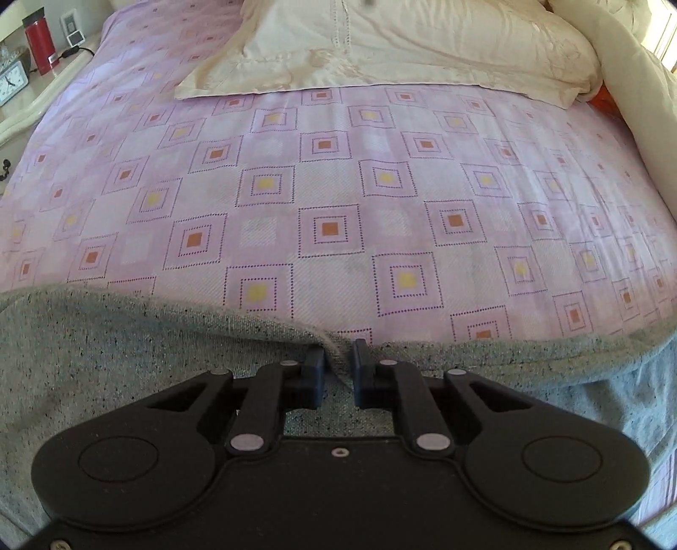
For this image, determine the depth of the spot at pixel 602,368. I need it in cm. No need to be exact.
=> 14 cm
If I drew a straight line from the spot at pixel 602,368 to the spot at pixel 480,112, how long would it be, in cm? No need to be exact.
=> 27 cm
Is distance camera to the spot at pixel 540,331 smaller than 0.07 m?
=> No
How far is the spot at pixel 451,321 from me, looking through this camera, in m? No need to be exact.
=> 0.17 m
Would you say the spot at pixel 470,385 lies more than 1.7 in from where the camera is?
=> Yes
